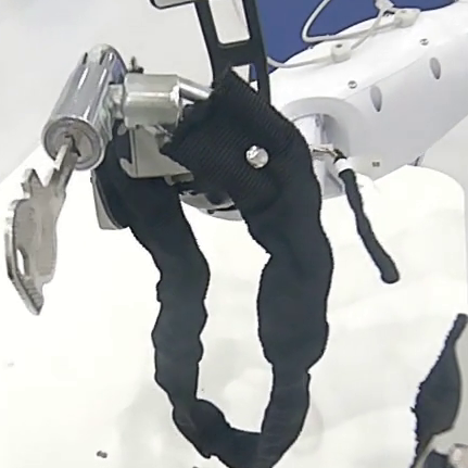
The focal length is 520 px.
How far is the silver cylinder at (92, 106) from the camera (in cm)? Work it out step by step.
Actual size ≈ 1.6 cm
Opposite edges: (61, 95), (113, 115)
Apparent size = √((113 - 61)² + (115 - 95)²) = 56 px
Depth = focal length × actual size / apparent size = 520 × 1.6 / 56 = 14.9 cm
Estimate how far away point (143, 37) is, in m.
2.583
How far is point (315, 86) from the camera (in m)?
0.357
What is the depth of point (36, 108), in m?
2.138
